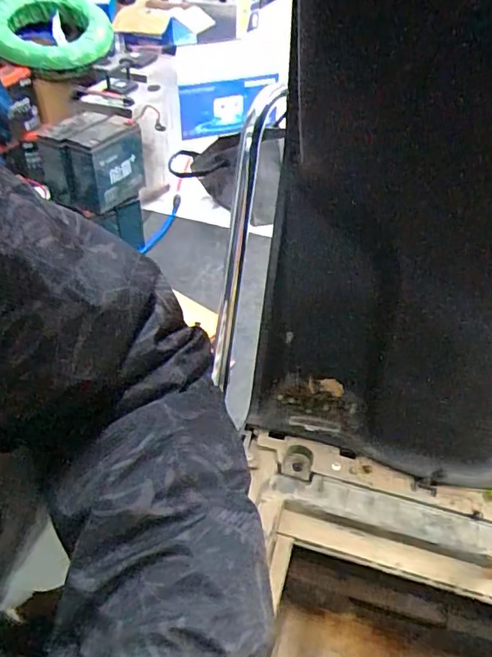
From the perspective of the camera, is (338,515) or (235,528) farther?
(338,515)

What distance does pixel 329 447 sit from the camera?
1.886ft

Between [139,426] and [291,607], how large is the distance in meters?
0.42

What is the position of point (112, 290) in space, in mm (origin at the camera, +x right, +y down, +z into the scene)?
(-74, -21, 290)

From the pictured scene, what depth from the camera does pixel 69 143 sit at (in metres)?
1.16

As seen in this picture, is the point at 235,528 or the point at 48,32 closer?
the point at 235,528

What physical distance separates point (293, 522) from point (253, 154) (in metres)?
0.40

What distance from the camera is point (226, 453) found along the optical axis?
321 mm

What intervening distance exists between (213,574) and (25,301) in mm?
165

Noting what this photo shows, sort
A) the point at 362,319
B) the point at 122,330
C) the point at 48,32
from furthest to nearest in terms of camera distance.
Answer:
the point at 48,32
the point at 362,319
the point at 122,330

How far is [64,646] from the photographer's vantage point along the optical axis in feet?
0.93

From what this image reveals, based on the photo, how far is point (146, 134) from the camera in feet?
4.84

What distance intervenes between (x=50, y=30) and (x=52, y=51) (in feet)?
0.46

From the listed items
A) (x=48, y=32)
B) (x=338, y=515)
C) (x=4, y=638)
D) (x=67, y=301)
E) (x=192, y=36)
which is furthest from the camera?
(x=192, y=36)

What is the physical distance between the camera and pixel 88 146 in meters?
1.15

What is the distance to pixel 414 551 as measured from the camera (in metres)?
0.52

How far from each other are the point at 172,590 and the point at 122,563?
31 millimetres

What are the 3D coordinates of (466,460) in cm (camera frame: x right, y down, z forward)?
(22.9, 13.8, 54.6)

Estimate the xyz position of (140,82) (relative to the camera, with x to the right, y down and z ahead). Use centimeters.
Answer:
(-27.8, -64.6, 140.1)

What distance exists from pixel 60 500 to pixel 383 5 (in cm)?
39.0

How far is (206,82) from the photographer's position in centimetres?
176.6

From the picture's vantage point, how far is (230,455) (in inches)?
12.74

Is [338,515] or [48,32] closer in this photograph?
[338,515]
